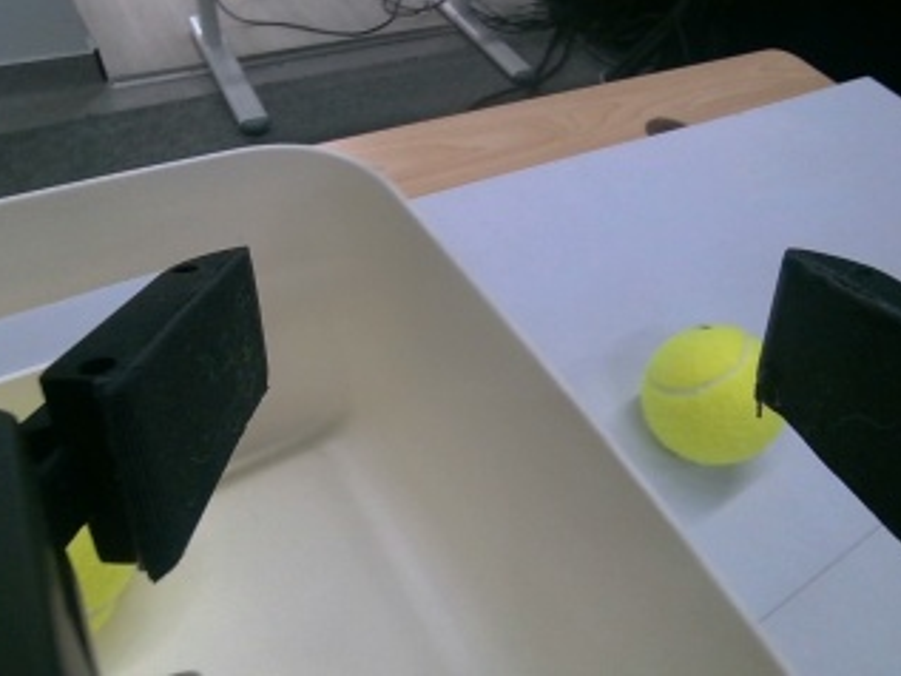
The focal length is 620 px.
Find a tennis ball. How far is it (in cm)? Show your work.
Position in the image: (711, 424)
Endpoints: (687, 330), (726, 463)
Apparent size = sqrt((726 - 687)^2 + (463 - 330)^2) = 139 px
Actual size: about 6.3 cm
Depth = focal length * actual size / apparent size = 620 * 6.3 / 139 = 28.1 cm
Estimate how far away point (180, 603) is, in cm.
23.3
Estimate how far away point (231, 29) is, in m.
1.805
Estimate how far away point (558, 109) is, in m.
0.536
